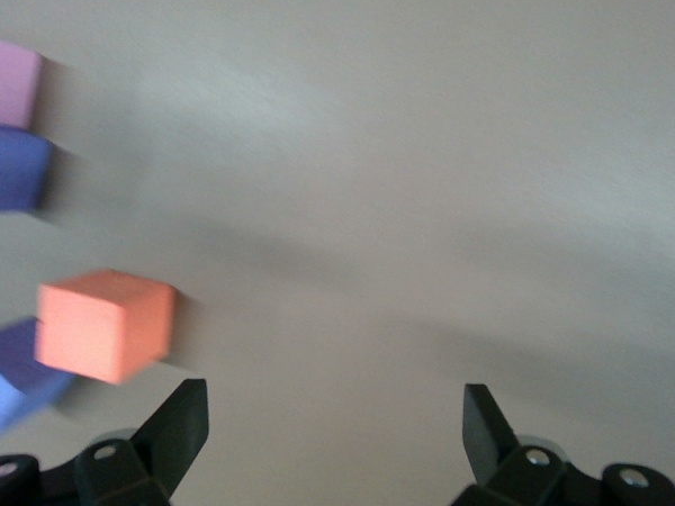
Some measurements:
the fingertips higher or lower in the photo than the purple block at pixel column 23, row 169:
Lower.
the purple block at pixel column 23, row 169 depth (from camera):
340mm.
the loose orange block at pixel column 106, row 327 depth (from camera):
301mm.
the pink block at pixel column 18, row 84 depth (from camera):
337mm.
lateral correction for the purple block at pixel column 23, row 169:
Left.
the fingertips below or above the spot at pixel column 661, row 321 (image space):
Below.
